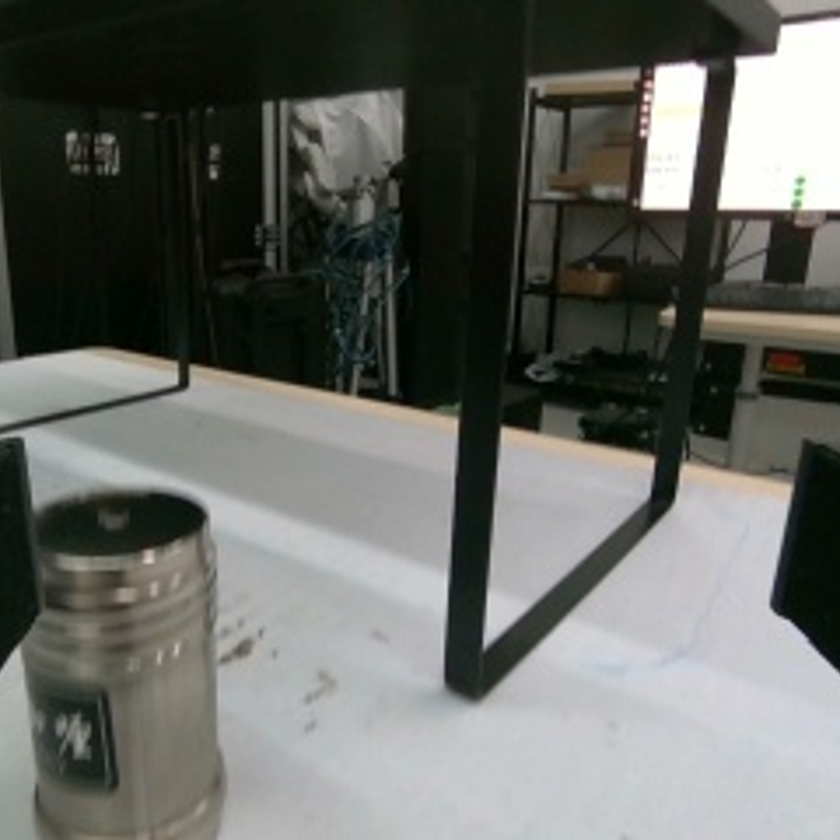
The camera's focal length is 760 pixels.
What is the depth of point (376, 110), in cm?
276.4
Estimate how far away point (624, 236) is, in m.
3.16
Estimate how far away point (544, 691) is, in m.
0.23
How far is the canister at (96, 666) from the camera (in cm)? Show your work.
Physical size ≈ 3.7 cm
Endpoints: (26, 669), (215, 662)
Apparent size = sqrt((215 - 26)^2 + (669 - 662)^2) = 189 px
Distance from the camera = focal length * physical size / apparent size = 760 * 3.7 / 189 = 14.9 cm
